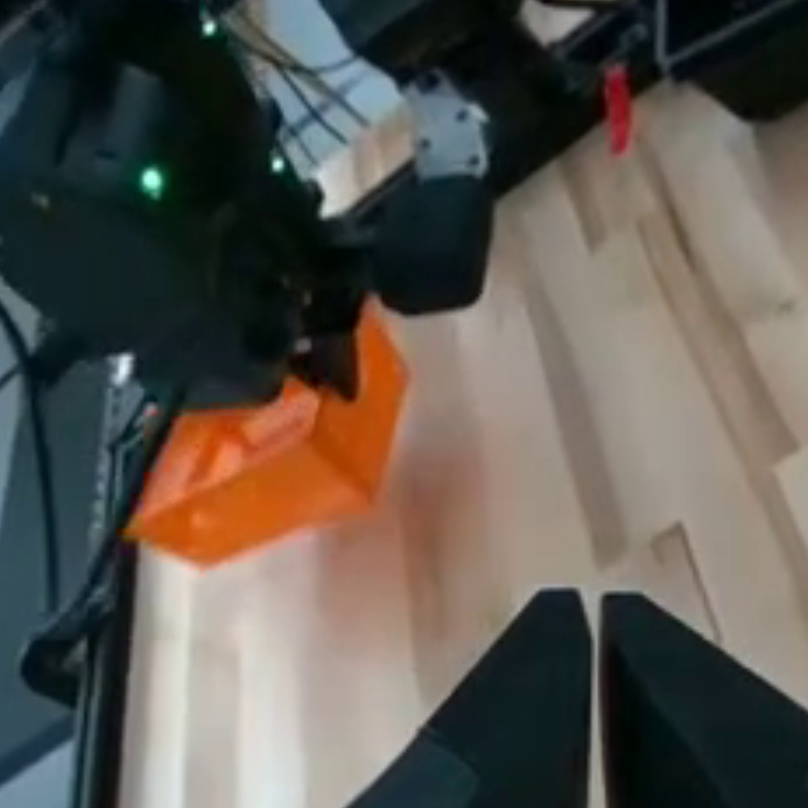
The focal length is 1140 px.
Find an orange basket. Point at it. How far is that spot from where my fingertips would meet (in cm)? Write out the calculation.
Where the fingertips would meet: at (594, 639), depth ≈ 11.0 cm
Orange basket: at (274, 470), depth ≈ 55.5 cm
Forward = object depth - fingertip depth = 55.5 - 11.0 = 44.5 cm
Right of the fingertips ≈ -11.5 cm
Down from the fingertips ≈ -0.5 cm
Straight-line distance = √(forward² + right² + down²) = √(44.5² + (-11.5)² + (-0.5)²) = 46.0 cm
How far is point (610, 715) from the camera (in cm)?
9.2
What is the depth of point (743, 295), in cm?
51.7
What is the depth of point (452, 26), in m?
0.58
